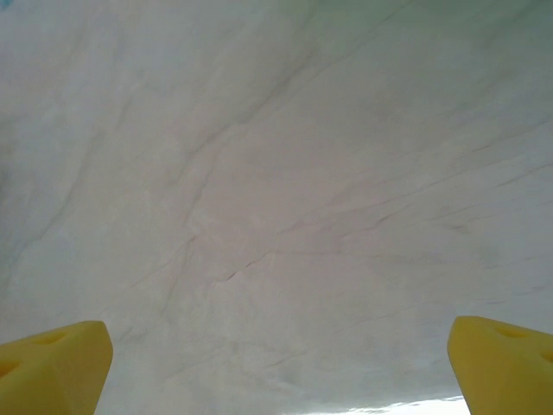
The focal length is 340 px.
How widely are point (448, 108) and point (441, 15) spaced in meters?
0.065

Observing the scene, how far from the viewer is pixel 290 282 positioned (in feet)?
0.912

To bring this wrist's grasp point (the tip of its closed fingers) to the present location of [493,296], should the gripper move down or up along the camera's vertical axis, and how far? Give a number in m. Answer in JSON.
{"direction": "down", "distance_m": 0.020}

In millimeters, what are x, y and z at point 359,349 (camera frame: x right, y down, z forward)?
(65, 105, 251)

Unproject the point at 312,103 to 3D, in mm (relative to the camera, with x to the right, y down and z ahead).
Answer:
(32, -85, 274)

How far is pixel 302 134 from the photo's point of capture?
0.277 metres

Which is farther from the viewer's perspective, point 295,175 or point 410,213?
point 295,175

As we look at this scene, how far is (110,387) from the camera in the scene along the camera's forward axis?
1.223 ft

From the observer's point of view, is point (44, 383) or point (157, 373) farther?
point (157, 373)

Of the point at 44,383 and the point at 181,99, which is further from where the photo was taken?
the point at 181,99

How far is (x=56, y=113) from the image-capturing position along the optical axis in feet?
1.422

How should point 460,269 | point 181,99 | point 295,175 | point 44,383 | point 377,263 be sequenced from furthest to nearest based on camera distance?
point 181,99 → point 295,175 → point 377,263 → point 460,269 → point 44,383

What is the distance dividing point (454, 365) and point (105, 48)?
0.451 meters

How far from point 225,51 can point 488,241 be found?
0.874 feet

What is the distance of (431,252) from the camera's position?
0.758 feet

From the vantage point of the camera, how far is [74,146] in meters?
0.414

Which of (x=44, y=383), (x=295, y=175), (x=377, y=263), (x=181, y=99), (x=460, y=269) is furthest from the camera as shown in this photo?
(x=181, y=99)

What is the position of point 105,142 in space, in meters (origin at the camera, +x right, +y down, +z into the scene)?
(-0.191, -0.076, 0.387)

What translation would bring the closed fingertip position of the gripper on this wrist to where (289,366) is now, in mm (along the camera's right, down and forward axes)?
(13, 93, 183)

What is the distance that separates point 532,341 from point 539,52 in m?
0.212

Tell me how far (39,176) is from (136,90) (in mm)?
200

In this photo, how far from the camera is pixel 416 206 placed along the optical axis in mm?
237

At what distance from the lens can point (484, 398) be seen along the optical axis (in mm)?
79

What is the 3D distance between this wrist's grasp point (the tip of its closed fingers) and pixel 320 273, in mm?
178

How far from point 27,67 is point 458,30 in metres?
0.532

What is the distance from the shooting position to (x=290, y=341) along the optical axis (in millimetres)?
276

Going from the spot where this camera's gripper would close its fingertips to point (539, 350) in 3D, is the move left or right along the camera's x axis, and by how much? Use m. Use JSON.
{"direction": "right", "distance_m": 0.054}
